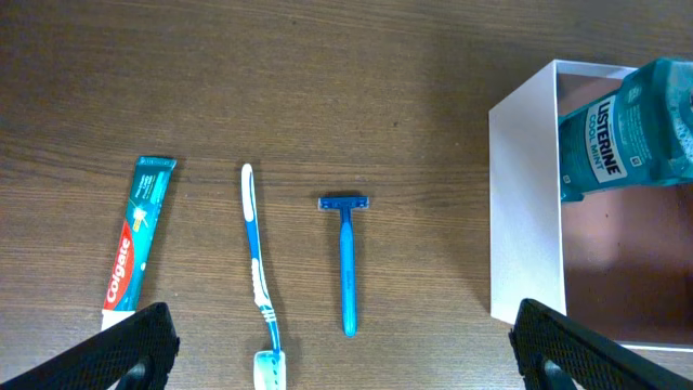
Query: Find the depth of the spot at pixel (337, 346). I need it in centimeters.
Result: approximately 28.8 centimeters
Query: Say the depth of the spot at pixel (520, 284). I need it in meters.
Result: approximately 0.256 meters
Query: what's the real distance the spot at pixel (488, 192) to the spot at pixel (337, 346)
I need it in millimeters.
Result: approximately 190 millimeters
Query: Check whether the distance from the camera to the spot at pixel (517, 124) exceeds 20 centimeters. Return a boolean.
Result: true
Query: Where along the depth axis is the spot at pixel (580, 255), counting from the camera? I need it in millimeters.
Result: approximately 319 millimeters
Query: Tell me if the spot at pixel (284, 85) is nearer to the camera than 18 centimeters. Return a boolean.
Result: false
